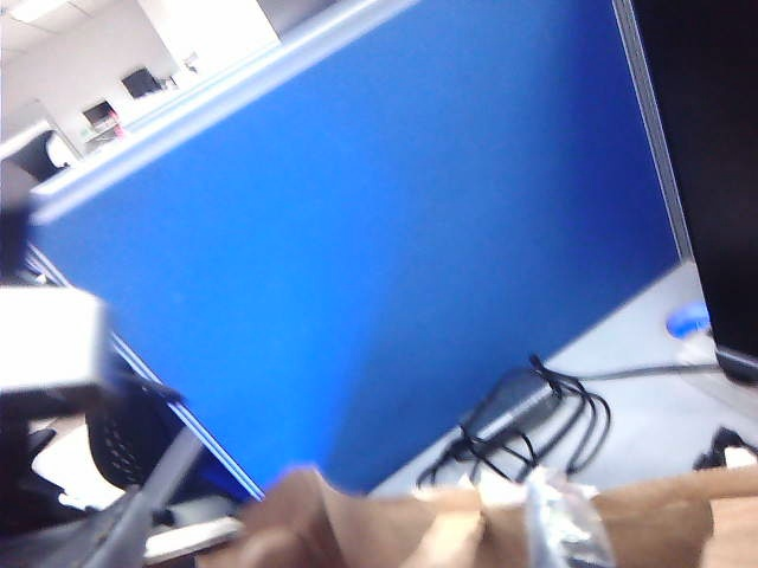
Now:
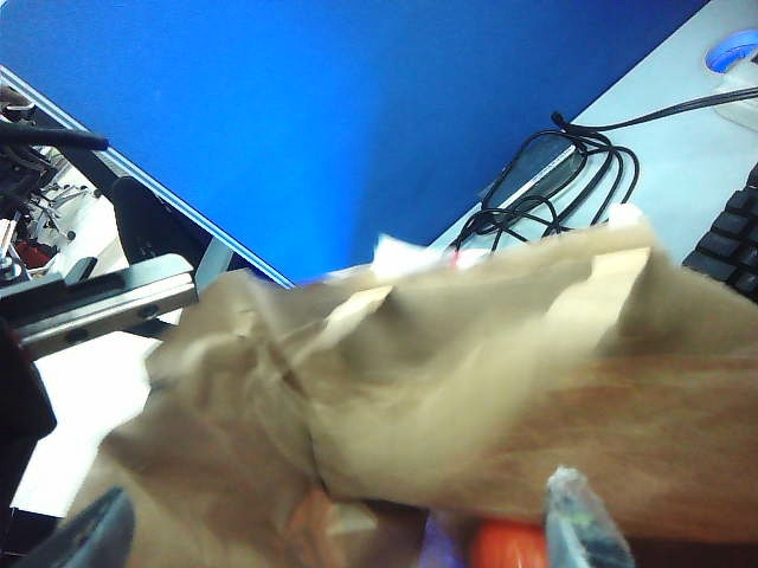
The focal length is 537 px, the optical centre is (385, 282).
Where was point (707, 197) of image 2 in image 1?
[676, 455]
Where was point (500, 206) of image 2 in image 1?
[479, 435]
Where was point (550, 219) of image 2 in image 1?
[527, 455]
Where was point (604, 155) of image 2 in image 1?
[578, 399]
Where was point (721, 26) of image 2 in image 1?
[678, 299]
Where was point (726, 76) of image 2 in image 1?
[685, 344]
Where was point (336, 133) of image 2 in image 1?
[332, 348]
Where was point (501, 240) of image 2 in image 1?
[478, 470]
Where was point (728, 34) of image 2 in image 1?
[685, 305]
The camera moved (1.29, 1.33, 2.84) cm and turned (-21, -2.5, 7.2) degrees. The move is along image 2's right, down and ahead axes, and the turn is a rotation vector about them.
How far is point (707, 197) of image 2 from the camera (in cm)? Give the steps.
In image 1: (676, 455)
Lens distortion: small
Corrected for the turn = (676, 455) rotated by (21, 2.5, -7.2) degrees = (703, 216)
Disparity in y = 216 − 197 = 19 px
Pixels from centre = 216 − 282 = -66 px
Depth = (focal length × move down − pixels from centre × move ahead) ÷ disparity = (537 × 1.33 − (-66) × 2.84) ÷ 19 = (714.21 − (-187.44)) ÷ 19 = 901.65 ÷ 19 = 47.5 cm
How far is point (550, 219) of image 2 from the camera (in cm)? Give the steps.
In image 1: (527, 455)
Lens distortion: small
Corrected for the turn = (527, 455) rotated by (21, 2.5, -7.2) degrees = (554, 234)
Disparity in y = 234 − 219 = 15 px
Pixels from centre = 234 − 282 = -48 px
Depth = (focal length × move down − pixels from centre × move ahead) ÷ disparity = (537 × 1.33 − (-48) × 2.84) ÷ 15 = (714.21 − (-136.32)) ÷ 15 = 850.53 ÷ 15 = 56.7 cm
